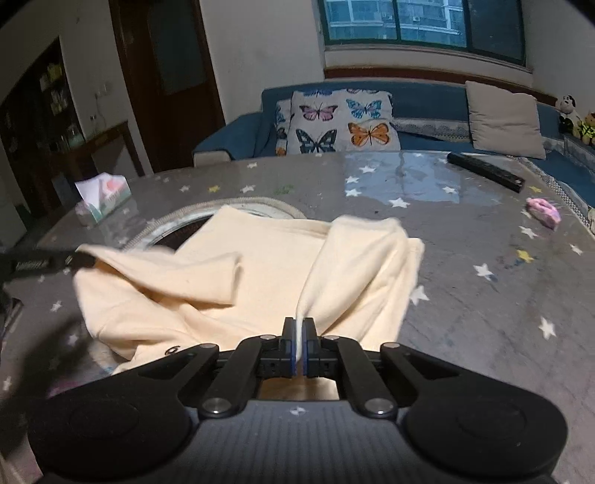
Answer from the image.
**How much extra distance from the camera does point (513,239) have compared with point (402,378) in m?**
0.205 metres

**How far does point (174,81) lie from the point of view of this shot in m?**
1.928 metres

**Which is nearer in depth, point (284,86) or point (507,274)?**
point (507,274)

**Point (382,62) — depth in m?**
1.785 metres

**Would you say point (457,311) sits under 0.4 metres away from the camera?**
yes

